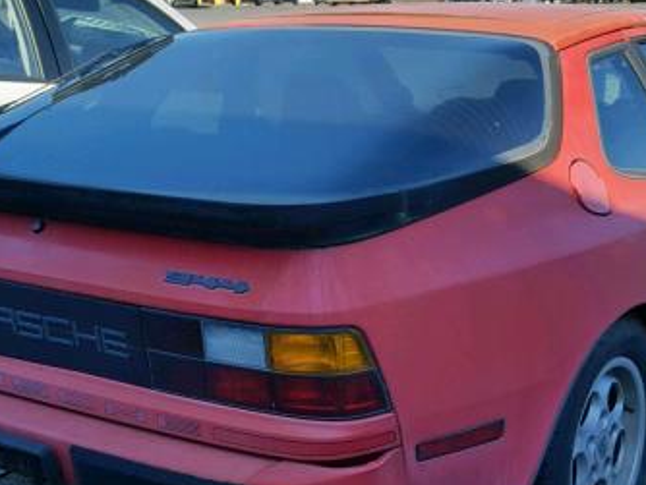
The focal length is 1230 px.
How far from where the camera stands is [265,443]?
99.5 inches

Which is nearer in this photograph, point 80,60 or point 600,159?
point 600,159

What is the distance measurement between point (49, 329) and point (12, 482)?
119 cm

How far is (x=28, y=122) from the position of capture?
11.8 ft

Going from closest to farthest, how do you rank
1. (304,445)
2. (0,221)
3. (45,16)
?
1. (304,445)
2. (0,221)
3. (45,16)

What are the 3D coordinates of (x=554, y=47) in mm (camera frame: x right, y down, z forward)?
(627, -529, 3339)

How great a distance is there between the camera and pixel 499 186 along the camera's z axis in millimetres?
2862

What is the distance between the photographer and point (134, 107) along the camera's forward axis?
352cm

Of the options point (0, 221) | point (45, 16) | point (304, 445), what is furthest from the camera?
point (45, 16)

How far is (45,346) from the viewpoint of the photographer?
2851 mm

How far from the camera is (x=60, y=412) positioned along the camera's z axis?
2.82 meters

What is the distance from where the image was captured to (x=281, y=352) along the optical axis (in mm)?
2494

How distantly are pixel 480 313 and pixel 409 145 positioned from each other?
494 mm

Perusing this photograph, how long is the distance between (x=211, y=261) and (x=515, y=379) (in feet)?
2.42

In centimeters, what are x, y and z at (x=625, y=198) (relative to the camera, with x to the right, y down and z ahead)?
(80, -12, 323)

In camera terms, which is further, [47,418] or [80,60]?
[80,60]

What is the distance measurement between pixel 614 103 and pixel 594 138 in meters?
0.26

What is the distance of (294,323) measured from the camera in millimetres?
2455

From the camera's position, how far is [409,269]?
8.43ft

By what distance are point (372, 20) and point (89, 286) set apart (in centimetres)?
143

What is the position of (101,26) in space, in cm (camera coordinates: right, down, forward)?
(-99, -97, 555)

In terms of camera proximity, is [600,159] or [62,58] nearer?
[600,159]

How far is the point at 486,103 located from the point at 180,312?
104 centimetres
